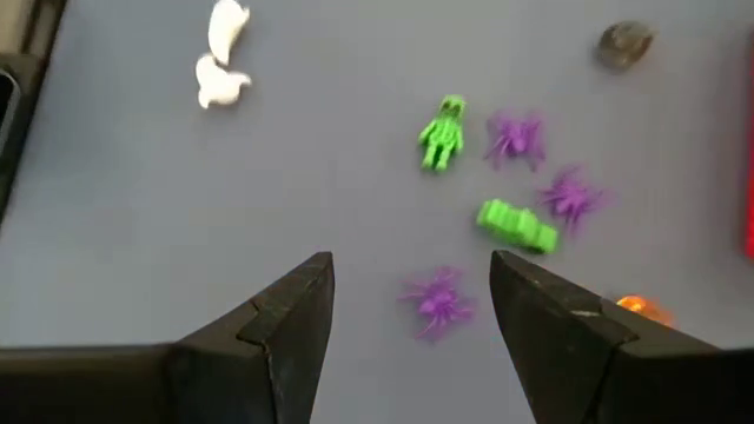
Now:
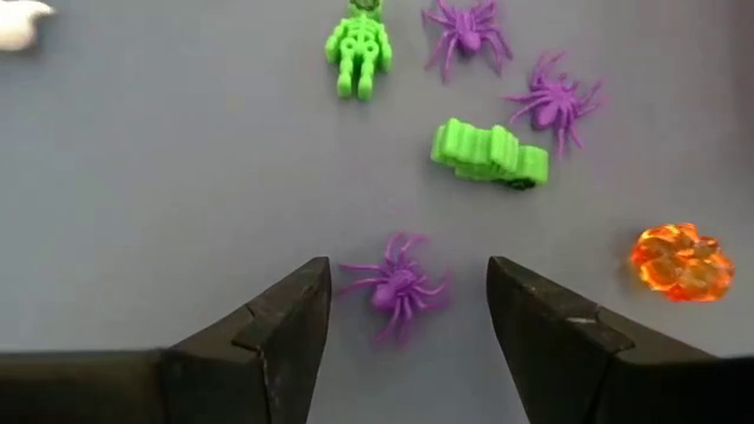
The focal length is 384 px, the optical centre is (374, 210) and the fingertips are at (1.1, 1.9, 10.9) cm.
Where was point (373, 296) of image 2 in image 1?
[420, 306]
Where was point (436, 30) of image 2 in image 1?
[496, 134]
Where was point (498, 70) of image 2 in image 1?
[535, 167]
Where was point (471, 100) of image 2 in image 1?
[512, 186]
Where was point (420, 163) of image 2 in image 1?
[468, 223]
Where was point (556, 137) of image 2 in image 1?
[567, 222]
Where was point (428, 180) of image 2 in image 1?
[472, 236]
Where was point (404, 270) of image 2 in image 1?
[446, 292]
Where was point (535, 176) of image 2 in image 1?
[545, 246]
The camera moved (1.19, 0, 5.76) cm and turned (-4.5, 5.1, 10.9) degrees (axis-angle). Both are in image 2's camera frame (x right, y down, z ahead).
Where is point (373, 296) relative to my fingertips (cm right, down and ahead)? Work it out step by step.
Match in image 1: (420, 306)
Lens distortion: small
Without the rotation = (420, 306) rotated by (4.5, -5.1, -10.9) degrees = (399, 267)
Parallax in y = 267 − 296 = -29 px
Pixels from centre = 267 − 210 = 57 px
Depth = (focal length × move down − pixels from centre × move ahead) / parallax = (384 × 0 − 57 × 5.76) / (-29) = (0 − 328.32) / (-29) = -328.32 / (-29) = 11.3 cm
Right of the camera = (x − centre x) × depth / focal length = (373 − 374) × 11.3 / 384 = 0.0 cm
Down from the camera = (y − centre y) × depth / focal length = (296 − 210) × 11.3 / 384 = 2.5 cm
Offset = (right, down, depth) − fingertips = (0.0, 2.5, 11.3) − (1.1, 1.9, 10.9) = (-1.1, 0.6, 0.4) cm
Is that point where the fingertips would close? yes
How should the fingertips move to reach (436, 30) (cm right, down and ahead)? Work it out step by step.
Match in image 1: (496, 134)
Lens distortion: small
Without the rotation = (496, 134) rotated by (4.5, -5.1, -10.9) degrees = (442, 86)
Parallax in y = 86 − 30 = 56 px
Pixels from centre = 86 − 210 = -124 px
Depth = (focal length × move down − pixels from centre × move ahead) / parallax = (384 × 0 − (-124) × 5.76) / 56 = (0 − (-714.24)) / 56 = 714.24 / 56 = 12.8 cm
Right of the camera = (x − centre x) × depth / focal length = (436 − 374) × 12.8 / 384 = 2.1 cm
Down from the camera = (y − centre y) × depth / focal length = (30 − 210) × 12.8 / 384 = -6.0 cm
Offset = (right, down, depth) − fingertips = (2.1, -6.0, 12.8) − (1.1, 1.9, 10.9) = (1.0, -7.9, 1.9) cm
Is that point where the fingertips would close? no
